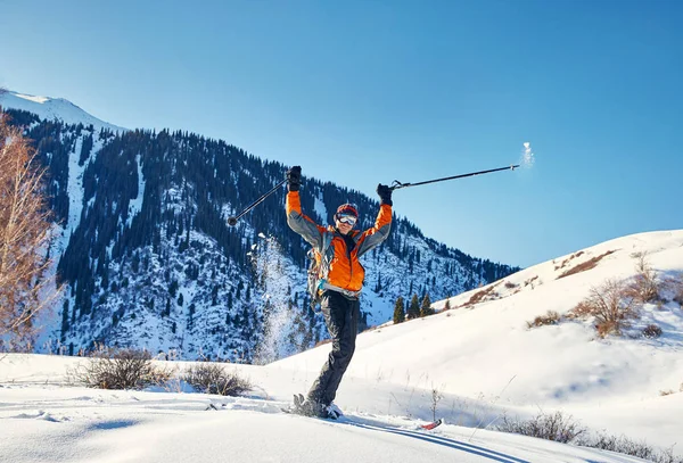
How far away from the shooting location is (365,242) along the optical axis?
5.21m

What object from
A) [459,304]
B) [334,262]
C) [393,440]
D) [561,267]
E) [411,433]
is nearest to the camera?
[393,440]

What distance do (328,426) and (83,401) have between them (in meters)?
2.83

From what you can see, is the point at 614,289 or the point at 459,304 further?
the point at 459,304

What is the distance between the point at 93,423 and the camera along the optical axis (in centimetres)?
264

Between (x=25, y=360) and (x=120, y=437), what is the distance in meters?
11.1

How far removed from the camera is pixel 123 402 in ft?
14.5

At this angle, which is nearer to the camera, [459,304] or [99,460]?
[99,460]

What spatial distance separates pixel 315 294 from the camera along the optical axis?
492 centimetres

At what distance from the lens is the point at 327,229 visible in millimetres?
5098

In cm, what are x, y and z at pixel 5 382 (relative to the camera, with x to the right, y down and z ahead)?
(-604, 272, 741)

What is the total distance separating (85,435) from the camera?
243 centimetres

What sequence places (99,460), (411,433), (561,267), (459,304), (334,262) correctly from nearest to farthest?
(99,460)
(411,433)
(334,262)
(561,267)
(459,304)

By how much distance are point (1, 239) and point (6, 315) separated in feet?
8.77

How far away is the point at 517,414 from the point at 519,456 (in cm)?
666

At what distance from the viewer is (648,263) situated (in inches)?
752

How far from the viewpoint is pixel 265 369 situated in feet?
34.4

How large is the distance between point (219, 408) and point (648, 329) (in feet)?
57.6

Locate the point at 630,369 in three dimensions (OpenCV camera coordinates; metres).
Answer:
(9.96, 4.76, 14.25)

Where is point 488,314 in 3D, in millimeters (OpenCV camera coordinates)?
(7624, 4298, 21344)

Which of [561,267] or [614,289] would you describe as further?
[561,267]

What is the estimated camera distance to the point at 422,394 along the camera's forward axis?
31.7 ft

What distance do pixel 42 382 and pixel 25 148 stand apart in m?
8.23
